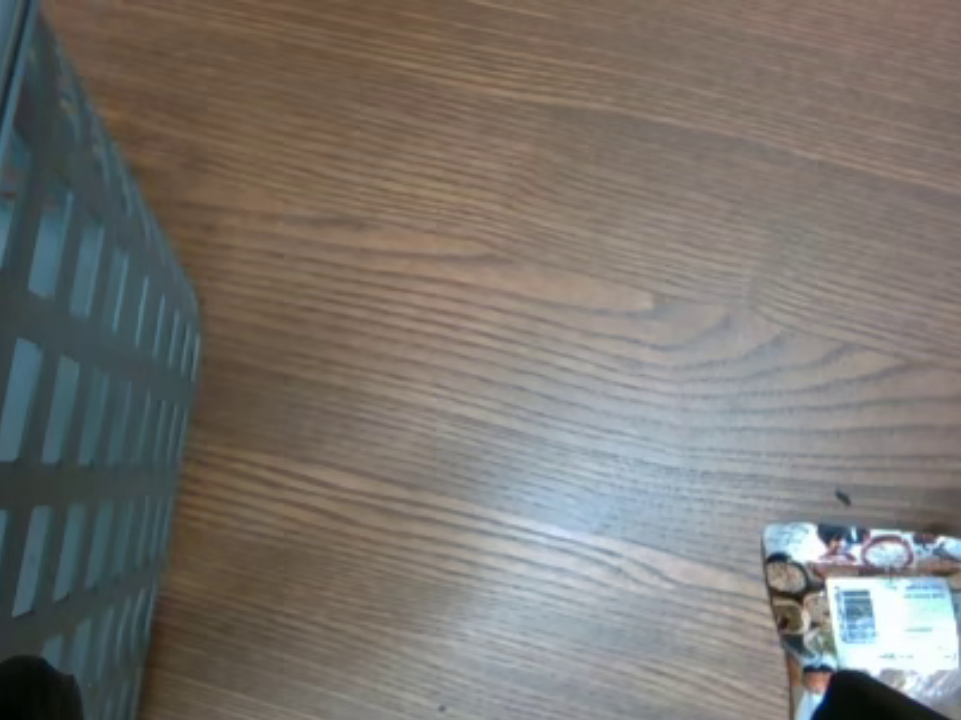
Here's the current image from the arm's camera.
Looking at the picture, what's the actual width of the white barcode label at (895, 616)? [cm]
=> 5.9 centimetres.
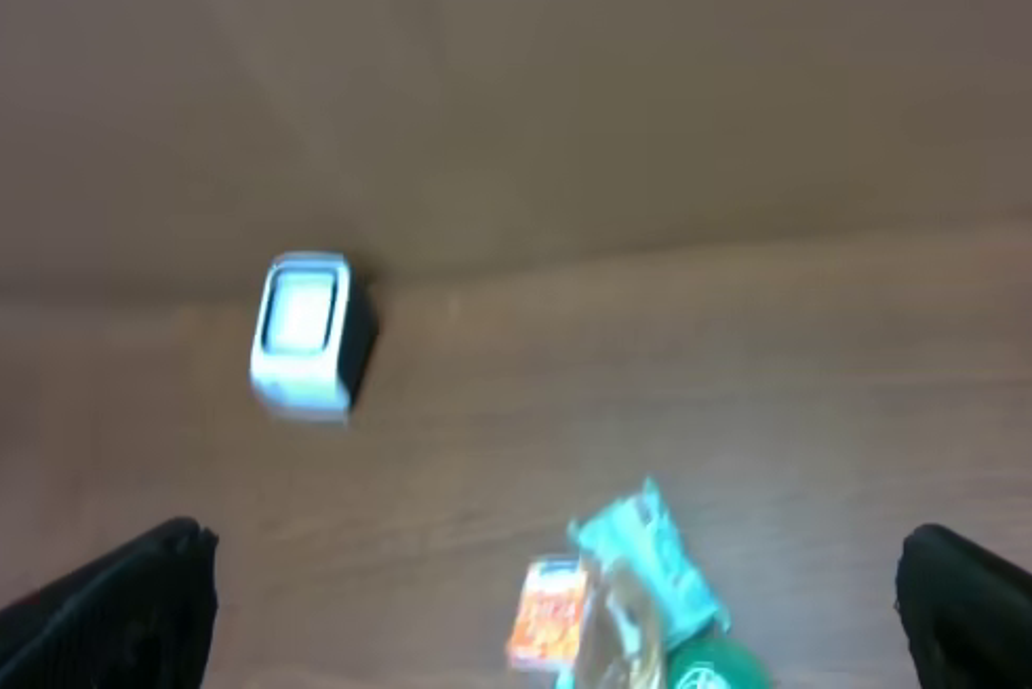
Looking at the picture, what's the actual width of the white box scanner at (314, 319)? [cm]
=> 10.0 centimetres.
